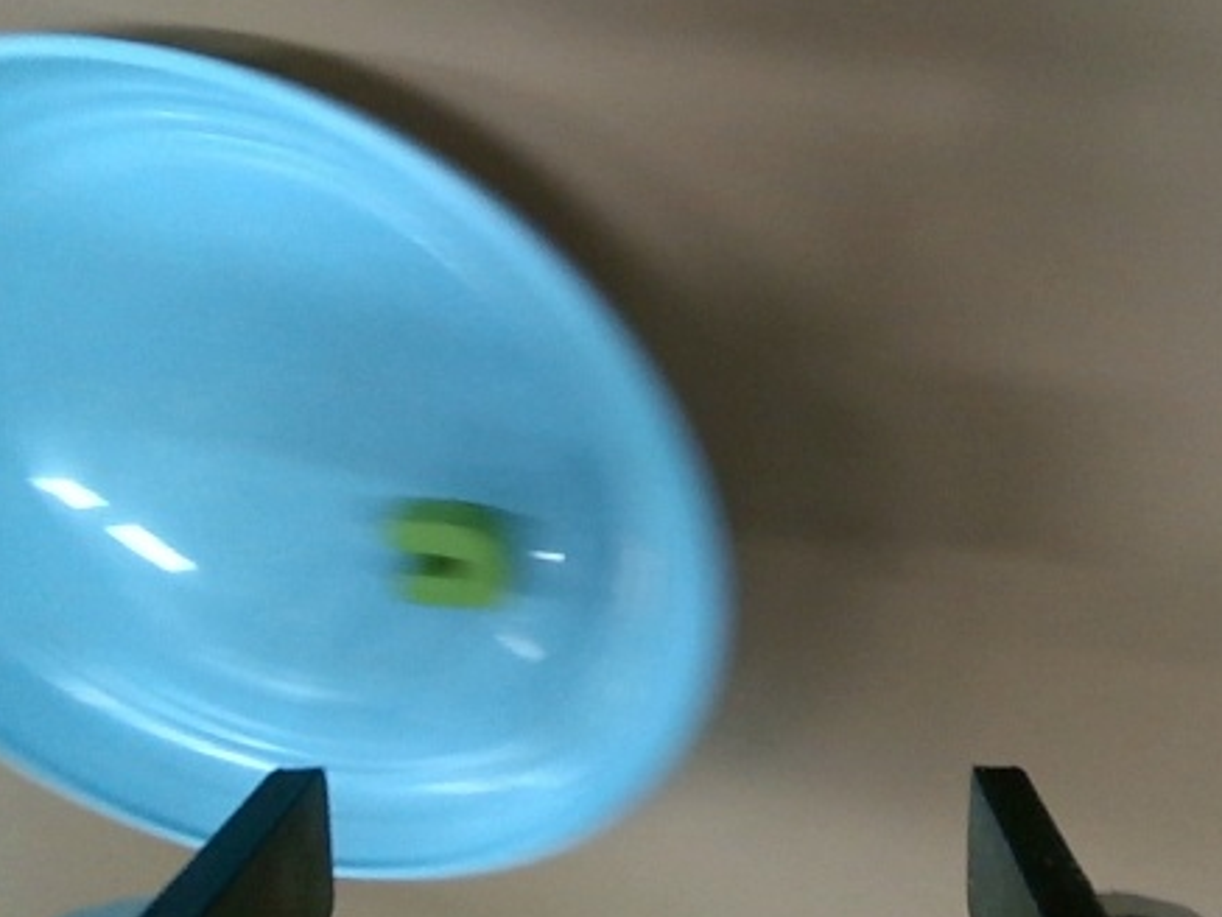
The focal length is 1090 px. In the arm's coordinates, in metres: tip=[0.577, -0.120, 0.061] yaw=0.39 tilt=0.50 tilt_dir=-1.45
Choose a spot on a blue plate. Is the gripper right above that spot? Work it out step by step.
Blue plate: pixel (244, 454)
Going straight down, the gripper lands at: (697, 597)
Error right in the picture ≈ -0.096 m
Error up in the picture ≈ 0.012 m
Picture right, in the arm's axes = (cos(yaw), sin(yaw)) = (cos(0.39), sin(0.39)) = (0.925, 0.380)
Picture up, in the arm's axes = (-sin(yaw), cos(yaw)) = (-0.380, 0.925)
Move = error right × picture right + error up × picture up = -0.096 × (0.925, 0.380) + 0.012 × (-0.380, 0.925) = (-0.093, -0.025) m
Goal = tip + move = (0.577, -0.120) + (-0.093, -0.025) = (0.484, -0.145) m
Distance to move = √((-0.093)² + (-0.025)²) = 0.096 m
Lined up (within 0.02 m)? 0.096 ≥ 0.02, so no
